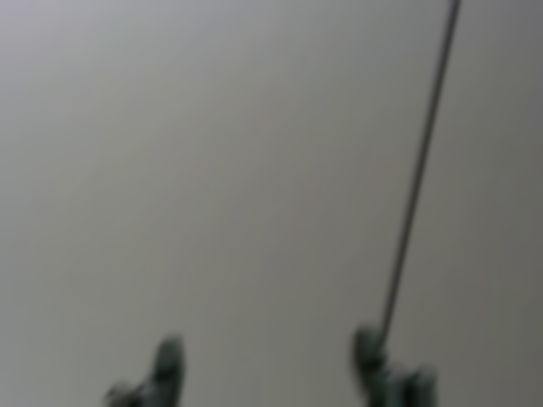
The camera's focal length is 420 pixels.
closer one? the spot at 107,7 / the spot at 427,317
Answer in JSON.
{"value": "spot at 427,317"}

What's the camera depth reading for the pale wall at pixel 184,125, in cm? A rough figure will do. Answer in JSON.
{"value_cm": 39}

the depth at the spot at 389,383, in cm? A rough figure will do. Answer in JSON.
{"value_cm": 13}

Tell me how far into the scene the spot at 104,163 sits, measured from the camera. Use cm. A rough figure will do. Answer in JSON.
{"value_cm": 41}

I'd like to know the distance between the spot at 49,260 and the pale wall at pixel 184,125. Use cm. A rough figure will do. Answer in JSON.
{"value_cm": 22}

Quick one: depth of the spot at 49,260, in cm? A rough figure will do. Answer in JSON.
{"value_cm": 44}

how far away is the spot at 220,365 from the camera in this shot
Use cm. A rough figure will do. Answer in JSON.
{"value_cm": 40}

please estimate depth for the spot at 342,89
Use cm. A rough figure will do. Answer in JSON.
{"value_cm": 35}

